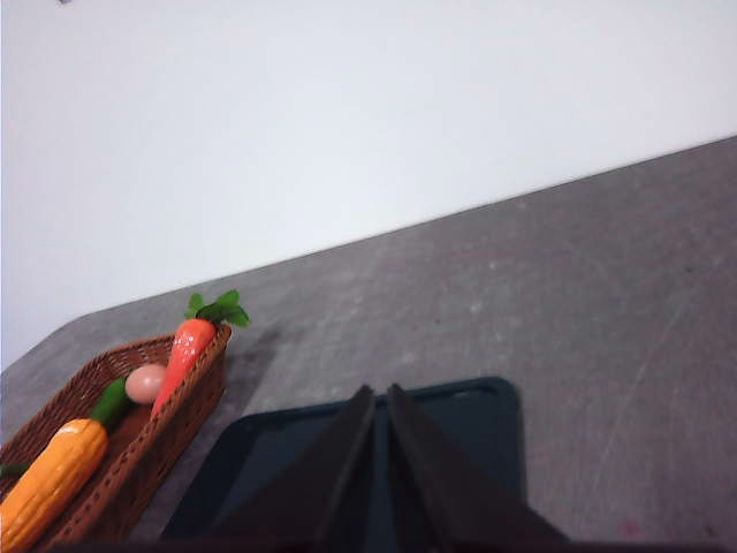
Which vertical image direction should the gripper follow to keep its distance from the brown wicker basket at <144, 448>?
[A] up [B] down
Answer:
A
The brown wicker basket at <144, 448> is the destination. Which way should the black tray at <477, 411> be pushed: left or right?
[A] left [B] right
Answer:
A
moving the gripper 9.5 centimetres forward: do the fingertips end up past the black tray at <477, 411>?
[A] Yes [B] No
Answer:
B
